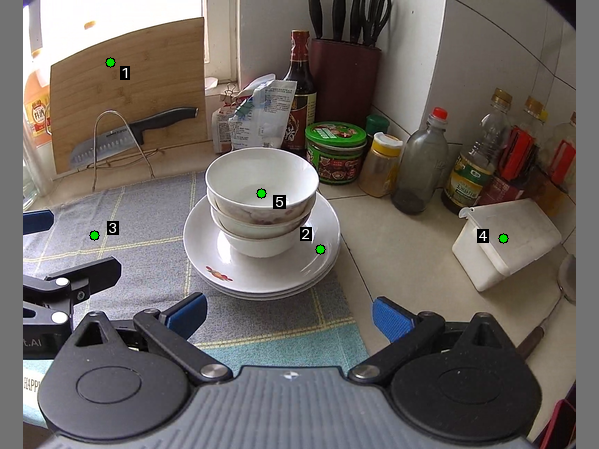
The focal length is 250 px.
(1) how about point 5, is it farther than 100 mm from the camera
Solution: Yes
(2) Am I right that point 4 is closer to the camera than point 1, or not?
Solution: Yes
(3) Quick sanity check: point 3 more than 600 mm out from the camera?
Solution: No
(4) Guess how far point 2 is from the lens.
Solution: About 283 mm
